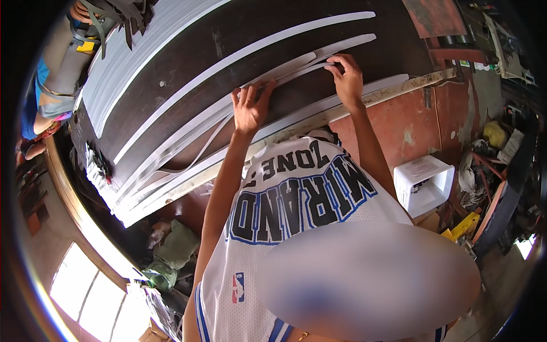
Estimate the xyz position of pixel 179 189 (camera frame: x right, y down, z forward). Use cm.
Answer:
(-38.1, 6.6, 55.8)

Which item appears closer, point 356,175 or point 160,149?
point 356,175

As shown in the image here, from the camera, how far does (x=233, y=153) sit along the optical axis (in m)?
0.399

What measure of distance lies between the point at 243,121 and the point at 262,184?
6.79 inches

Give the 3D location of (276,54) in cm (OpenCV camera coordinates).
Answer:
(-1.8, -29.5, 36.9)

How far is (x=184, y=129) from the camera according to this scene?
44.9 cm

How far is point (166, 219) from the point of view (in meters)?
1.736

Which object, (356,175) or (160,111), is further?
(160,111)

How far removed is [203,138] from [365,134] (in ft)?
1.408

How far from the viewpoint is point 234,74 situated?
389mm

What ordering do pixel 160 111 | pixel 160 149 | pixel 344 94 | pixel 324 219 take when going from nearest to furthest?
pixel 324 219 → pixel 344 94 → pixel 160 111 → pixel 160 149

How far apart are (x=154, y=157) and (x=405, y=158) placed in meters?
1.882

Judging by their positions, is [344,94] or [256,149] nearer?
[344,94]

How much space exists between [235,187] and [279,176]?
0.129 meters

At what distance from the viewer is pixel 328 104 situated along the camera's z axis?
0.424 m

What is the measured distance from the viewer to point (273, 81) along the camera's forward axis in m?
0.375

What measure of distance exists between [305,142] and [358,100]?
16.6 centimetres

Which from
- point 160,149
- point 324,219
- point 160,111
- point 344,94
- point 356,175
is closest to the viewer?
point 324,219

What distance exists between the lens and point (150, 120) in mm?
431

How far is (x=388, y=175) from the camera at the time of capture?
0.346m

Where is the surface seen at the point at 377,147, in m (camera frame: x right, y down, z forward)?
(0.216, -0.054, 0.357)

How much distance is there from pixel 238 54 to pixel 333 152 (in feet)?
1.115

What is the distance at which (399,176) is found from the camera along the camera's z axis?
1320mm
